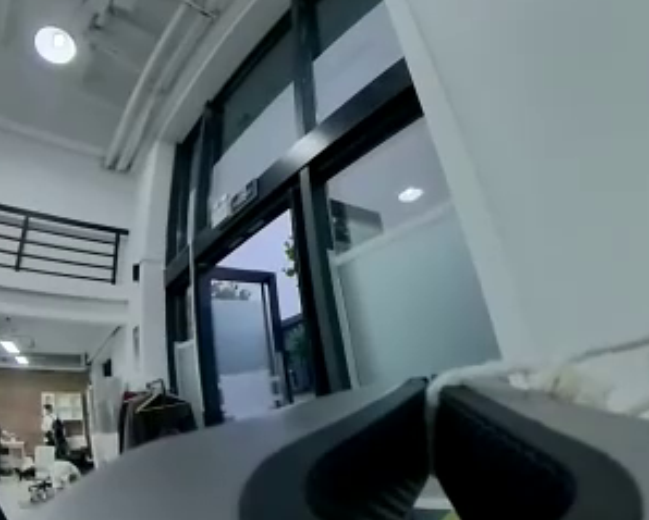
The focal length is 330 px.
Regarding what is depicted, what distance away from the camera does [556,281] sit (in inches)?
26.06

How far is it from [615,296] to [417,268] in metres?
0.880

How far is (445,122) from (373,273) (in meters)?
0.842

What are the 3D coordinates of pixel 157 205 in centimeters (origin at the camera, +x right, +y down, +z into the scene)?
(-206.6, -61.9, 407.0)

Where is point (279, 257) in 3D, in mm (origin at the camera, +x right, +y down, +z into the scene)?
(-327, -15, 2496)

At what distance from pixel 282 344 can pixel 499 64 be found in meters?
2.662

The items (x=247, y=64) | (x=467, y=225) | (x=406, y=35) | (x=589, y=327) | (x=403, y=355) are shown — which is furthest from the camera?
(x=247, y=64)

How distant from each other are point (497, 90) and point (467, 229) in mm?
456

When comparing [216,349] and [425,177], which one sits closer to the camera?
[425,177]

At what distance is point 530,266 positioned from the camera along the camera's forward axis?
716 millimetres

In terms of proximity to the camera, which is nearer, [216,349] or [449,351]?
[449,351]

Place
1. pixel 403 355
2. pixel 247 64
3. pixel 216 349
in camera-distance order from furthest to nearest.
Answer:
pixel 247 64 > pixel 216 349 > pixel 403 355

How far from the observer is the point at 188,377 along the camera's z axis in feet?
10.662

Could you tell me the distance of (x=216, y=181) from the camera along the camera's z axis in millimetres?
3458

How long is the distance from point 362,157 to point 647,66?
1429 millimetres

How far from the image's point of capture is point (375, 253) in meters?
1.590

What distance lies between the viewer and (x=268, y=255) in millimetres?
2603

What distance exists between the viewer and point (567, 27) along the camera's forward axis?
64.0 centimetres

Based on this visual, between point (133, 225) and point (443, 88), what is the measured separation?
4.648 m

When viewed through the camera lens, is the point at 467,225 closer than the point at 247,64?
Yes

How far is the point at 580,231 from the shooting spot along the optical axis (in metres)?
0.623

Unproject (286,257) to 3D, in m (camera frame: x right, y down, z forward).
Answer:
(-0.272, -0.014, 2.428)

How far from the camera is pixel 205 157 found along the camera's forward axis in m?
3.562
